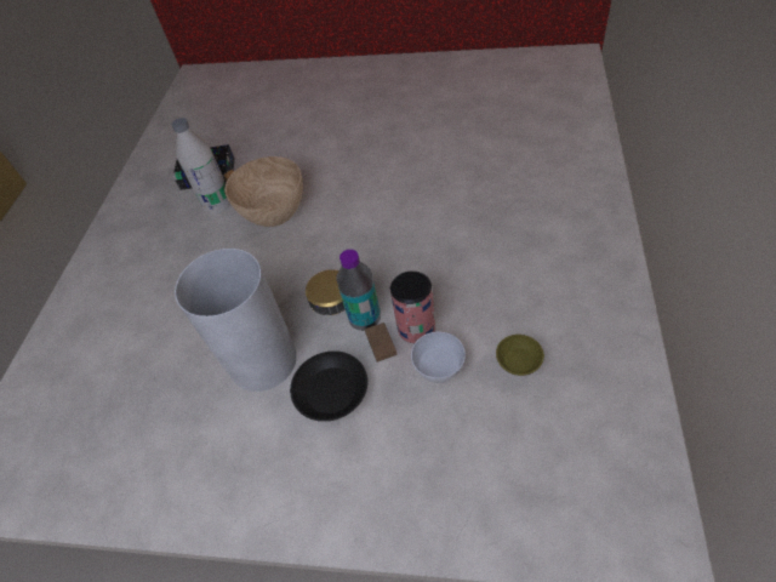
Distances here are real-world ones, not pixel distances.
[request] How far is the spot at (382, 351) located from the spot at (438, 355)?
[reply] 3.7 inches
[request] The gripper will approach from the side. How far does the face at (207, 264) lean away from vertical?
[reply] 0 deg
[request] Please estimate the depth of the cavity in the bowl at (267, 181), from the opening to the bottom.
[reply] 2.9 inches
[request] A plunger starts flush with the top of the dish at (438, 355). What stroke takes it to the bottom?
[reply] 1.2 inches
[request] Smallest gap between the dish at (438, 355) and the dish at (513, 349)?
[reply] 2.0 inches
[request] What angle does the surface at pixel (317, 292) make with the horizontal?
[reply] 1 deg
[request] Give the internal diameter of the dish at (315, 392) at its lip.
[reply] 4.7 inches
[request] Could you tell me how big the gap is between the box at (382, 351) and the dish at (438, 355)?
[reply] 1.3 inches
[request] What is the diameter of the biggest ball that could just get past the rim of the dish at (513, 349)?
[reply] 2.8 inches
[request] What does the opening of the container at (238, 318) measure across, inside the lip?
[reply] 4.8 inches
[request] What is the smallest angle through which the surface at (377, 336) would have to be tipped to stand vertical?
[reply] 90 deg
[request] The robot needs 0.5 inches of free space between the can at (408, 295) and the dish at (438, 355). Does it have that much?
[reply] nope
